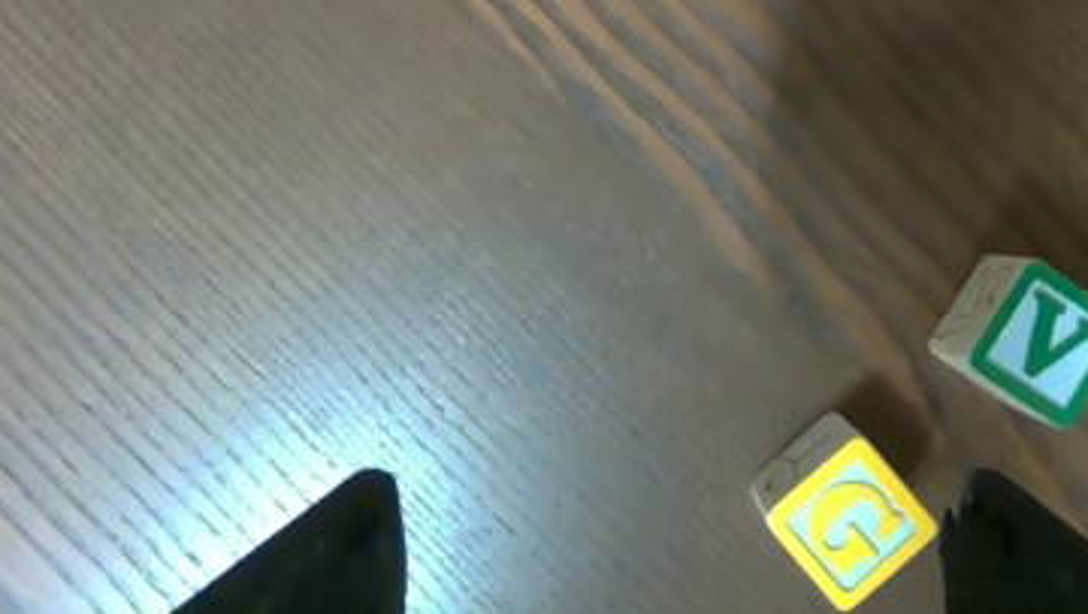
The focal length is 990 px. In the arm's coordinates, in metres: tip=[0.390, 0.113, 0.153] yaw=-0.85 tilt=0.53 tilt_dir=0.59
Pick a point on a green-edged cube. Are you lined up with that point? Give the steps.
Green-edged cube: at (1029, 334)
Spot straight below the gripper: (618, 355)
Gap right in the image ≈ 0.095 m
Gap up in the image ≈ 0.008 m
Image right, in the arm's axes = (cos(yaw), sin(yaw)) = (cos(-0.85), sin(-0.85)) = (0.660, -0.751)
Image up, in the arm's axes = (-sin(yaw), cos(yaw)) = (0.751, 0.660)
Move = gap right × image right + gap up × image up = 0.095 × (0.660, -0.751) + 0.008 × (0.751, 0.660) = (0.069, -0.066) m
Target = tip + move = (0.390, 0.113) + (0.069, -0.066) = (0.459, 0.047) m
Length of the move = √(0.069² + (-0.066)²) = 0.095 m
Lined up (within 0.02 m)? 0.095 ≥ 0.02, so no
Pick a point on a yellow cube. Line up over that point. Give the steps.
Yellow cube: at (853, 524)
Spot straight below the gripper: (618, 355)
Gap right in the image ≈ 0.054 m
Gap up in the image ≈ -0.035 m
Image right, in the arm's axes = (cos(yaw), sin(yaw)) = (cos(-0.85), sin(-0.85)) = (0.660, -0.751)
Image up, in the arm's axes = (-sin(yaw), cos(yaw)) = (0.751, 0.660)
Move = gap right × image right + gap up × image up = 0.054 × (0.660, -0.751) + (-0.035) × (0.751, 0.660) = (0.009, -0.064) m
Target = tip + move = (0.390, 0.113) + (0.009, -0.064) = (0.399, 0.049) m
Length of the move = √(0.009² + (-0.064)²) = 0.065 m
Lined up already (within 0.02 m)? 0.065 ≥ 0.02, so no
